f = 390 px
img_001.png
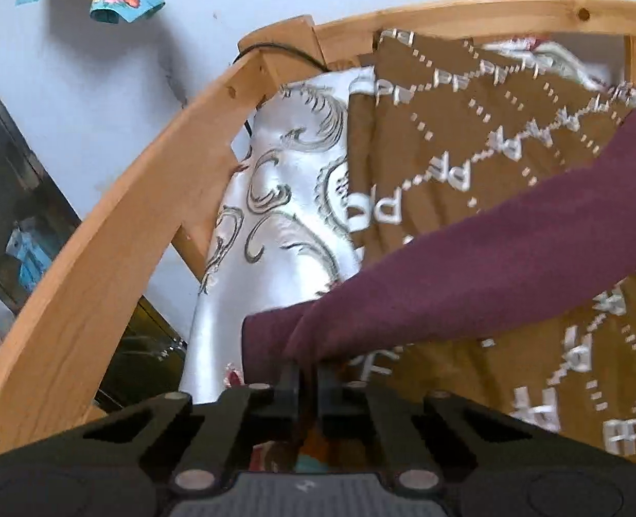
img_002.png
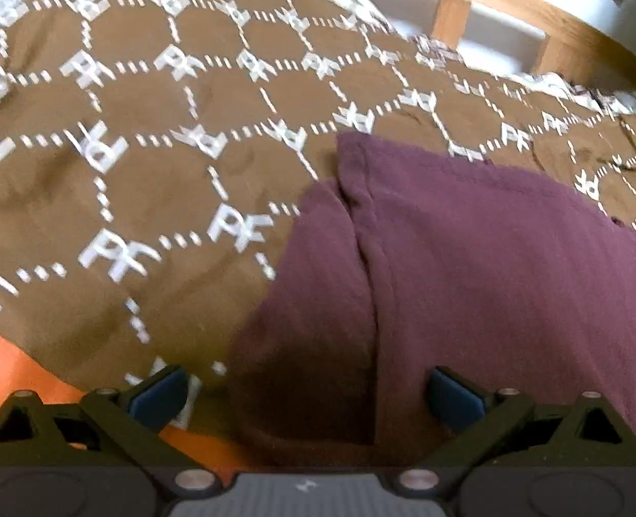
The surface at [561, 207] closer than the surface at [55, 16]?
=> No.
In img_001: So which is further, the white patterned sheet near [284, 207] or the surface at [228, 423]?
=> It's the white patterned sheet near [284, 207].
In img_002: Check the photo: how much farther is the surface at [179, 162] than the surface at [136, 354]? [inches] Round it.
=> That's about 3 in.
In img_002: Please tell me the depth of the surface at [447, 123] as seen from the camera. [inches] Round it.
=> 13 in.
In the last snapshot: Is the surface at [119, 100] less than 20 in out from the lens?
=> Yes.
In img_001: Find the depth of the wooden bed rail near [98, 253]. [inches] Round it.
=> I'd say 7 in.
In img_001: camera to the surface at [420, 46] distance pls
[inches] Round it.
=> Around 13 in.
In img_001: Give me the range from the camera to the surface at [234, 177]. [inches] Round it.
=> The depth is 13 in.
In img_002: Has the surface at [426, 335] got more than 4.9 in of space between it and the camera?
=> Yes.
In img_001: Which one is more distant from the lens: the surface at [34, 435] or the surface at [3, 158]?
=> The surface at [3, 158] is deeper.
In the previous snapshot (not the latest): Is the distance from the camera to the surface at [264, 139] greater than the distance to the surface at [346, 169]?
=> Yes.
